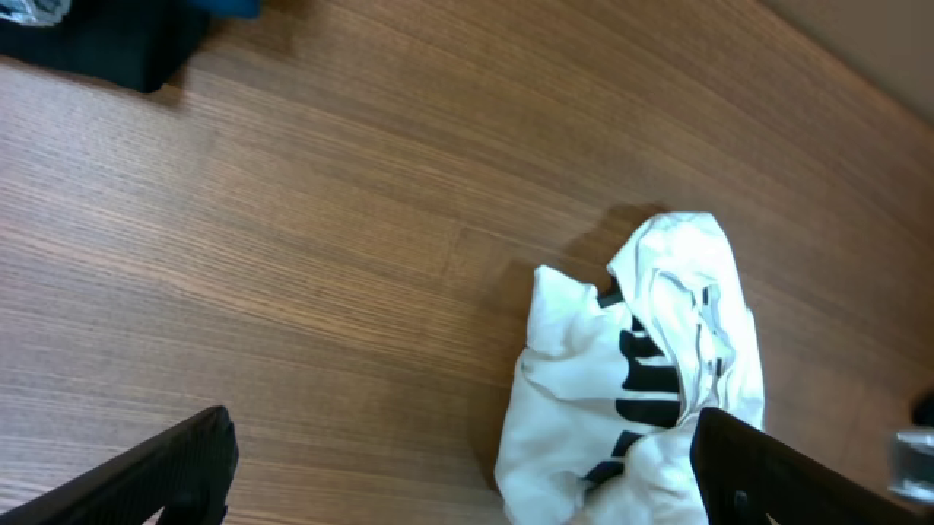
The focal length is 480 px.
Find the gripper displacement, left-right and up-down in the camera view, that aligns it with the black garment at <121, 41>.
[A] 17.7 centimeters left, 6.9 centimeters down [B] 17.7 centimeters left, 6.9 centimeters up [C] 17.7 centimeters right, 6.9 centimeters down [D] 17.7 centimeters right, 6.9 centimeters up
B
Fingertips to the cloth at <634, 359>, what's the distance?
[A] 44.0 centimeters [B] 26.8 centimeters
B
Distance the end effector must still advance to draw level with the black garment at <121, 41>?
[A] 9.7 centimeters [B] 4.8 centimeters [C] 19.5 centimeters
C
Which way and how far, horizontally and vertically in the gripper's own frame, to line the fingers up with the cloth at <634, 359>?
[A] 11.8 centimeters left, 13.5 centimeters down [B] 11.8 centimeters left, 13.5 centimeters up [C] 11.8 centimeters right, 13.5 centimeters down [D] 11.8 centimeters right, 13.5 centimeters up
C
